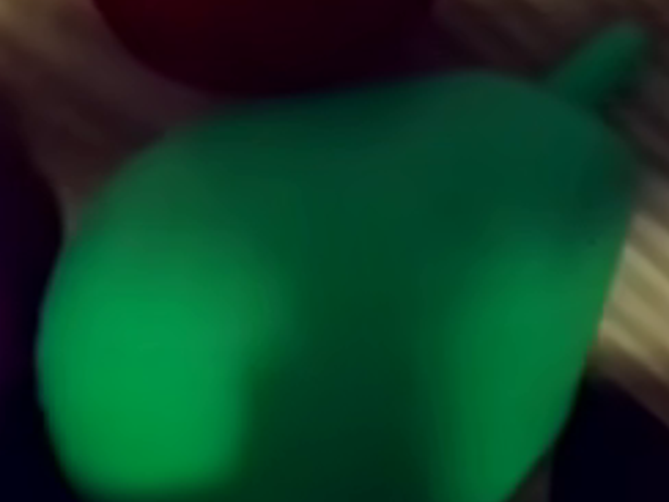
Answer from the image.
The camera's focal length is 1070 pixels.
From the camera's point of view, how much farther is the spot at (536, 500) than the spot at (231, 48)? ~47 mm
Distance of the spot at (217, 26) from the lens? ~124 mm
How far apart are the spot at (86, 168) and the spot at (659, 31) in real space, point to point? ~96 mm
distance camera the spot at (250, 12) ~123 mm
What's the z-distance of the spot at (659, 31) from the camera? ~153 mm
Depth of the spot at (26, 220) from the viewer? ~148 mm
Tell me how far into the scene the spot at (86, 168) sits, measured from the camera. ~175 mm
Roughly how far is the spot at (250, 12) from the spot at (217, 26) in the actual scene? ~5 mm
